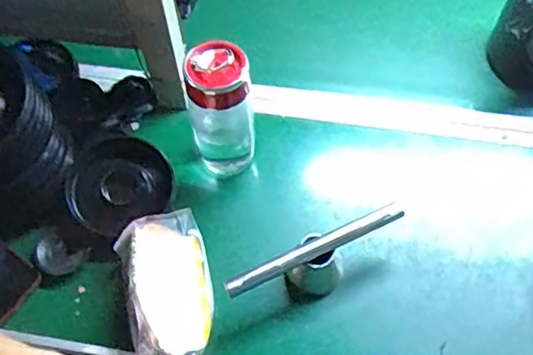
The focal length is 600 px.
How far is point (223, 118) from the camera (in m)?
0.62
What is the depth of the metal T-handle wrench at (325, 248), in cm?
62.3
